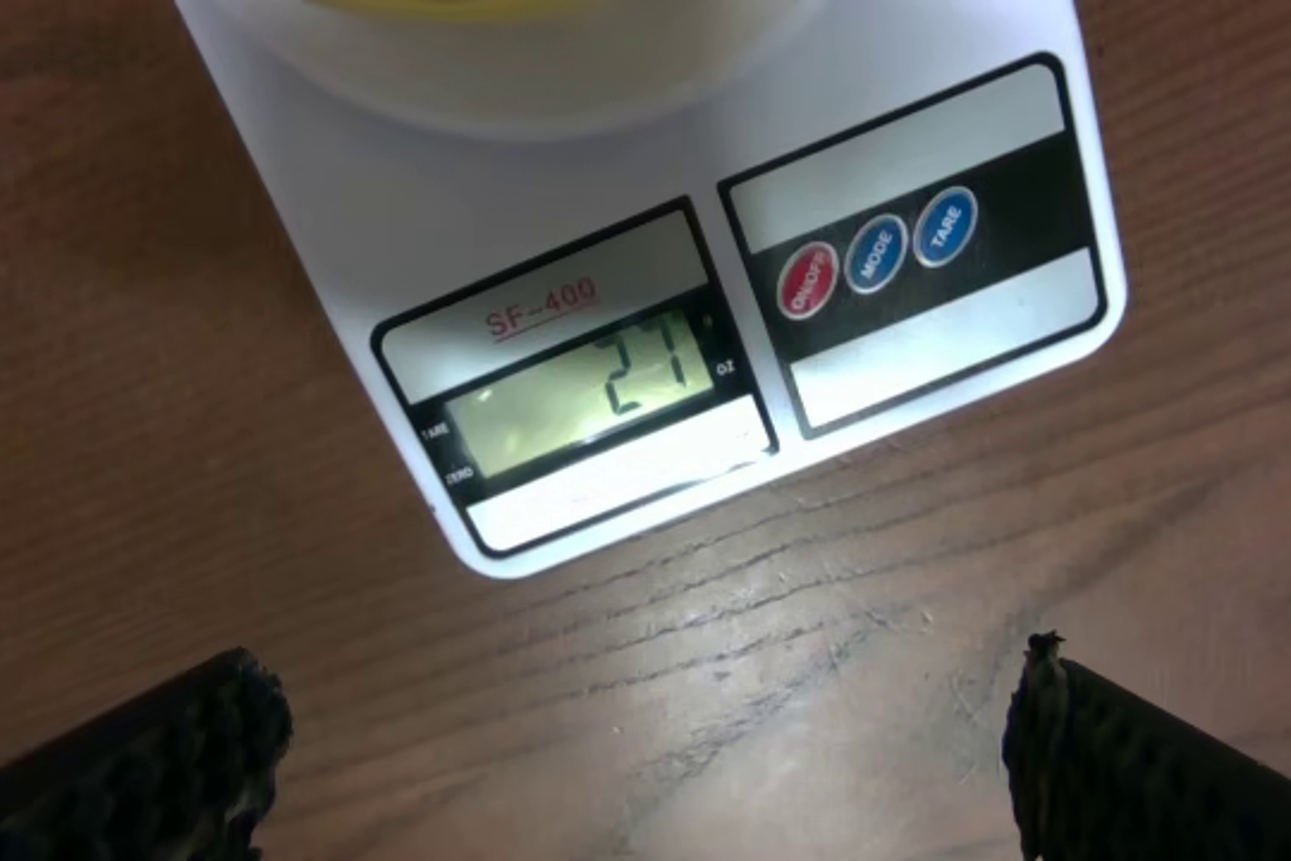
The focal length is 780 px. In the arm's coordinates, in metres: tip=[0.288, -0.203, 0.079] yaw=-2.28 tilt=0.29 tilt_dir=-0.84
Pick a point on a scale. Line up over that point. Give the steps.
Scale: pixel (680, 278)
Spot straight below the gripper: (634, 530)
Offset right in the picture ≈ 0.008 m
Offset up in the picture ≈ 0.053 m
Picture right, in the arm's axes = (cos(yaw), sin(yaw)) = (cos(-2.28), sin(-2.28)) = (-0.651, -0.759)
Picture up, in the arm's axes = (-sin(yaw), cos(yaw)) = (0.759, -0.651)
Move = offset right × picture right + offset up × picture up = 0.008 × (-0.651, -0.759) + 0.053 × (0.759, -0.651) = (0.035, -0.041) m
Goal = tip + move = (0.288, -0.203) + (0.035, -0.041) = (0.323, -0.244) m
Distance to move = √(0.035² + (-0.041)²) = 0.054 m
Lined up already (within 0.02 m)? 0.054 ≥ 0.02, so no
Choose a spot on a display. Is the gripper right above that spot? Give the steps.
Display: pixel (637, 371)
Spot straight below the gripper: (634, 530)
Offset right in the picture ≈ 0.001 m
Offset up in the picture ≈ 0.035 m
Picture right, in the arm's axes = (cos(yaw), sin(yaw)) = (cos(-2.28), sin(-2.28)) = (-0.651, -0.759)
Picture up, in the arm's axes = (-sin(yaw), cos(yaw)) = (0.759, -0.651)
Move = offset right × picture right + offset up × picture up = 0.001 × (-0.651, -0.759) + 0.035 × (0.759, -0.651) = (0.026, -0.024) m
Goal = tip + move = (0.288, -0.203) + (0.026, -0.024) = (0.314, -0.227) m
Distance to move = √(0.026² + (-0.024)²) = 0.035 m
Lined up (within 0.02 m)? 0.035 ≥ 0.02, so no
